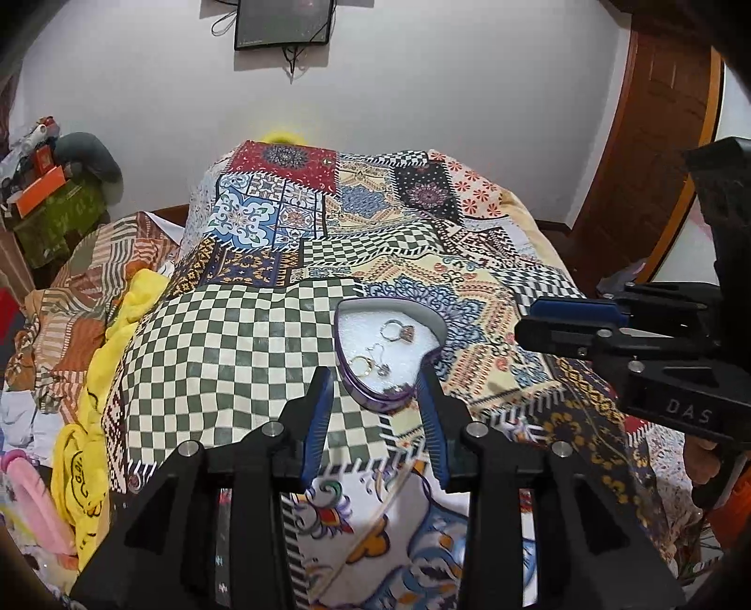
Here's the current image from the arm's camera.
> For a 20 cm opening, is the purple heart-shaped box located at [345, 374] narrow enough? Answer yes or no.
Yes.
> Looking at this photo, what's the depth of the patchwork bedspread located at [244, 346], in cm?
~23.3 cm.
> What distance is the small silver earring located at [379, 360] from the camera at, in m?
~0.232 m.
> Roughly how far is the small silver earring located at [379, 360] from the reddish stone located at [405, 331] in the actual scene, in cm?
~3.6 cm.
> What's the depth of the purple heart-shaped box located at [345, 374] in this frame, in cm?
~21.9 cm.
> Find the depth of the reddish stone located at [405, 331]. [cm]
~25.0 cm.
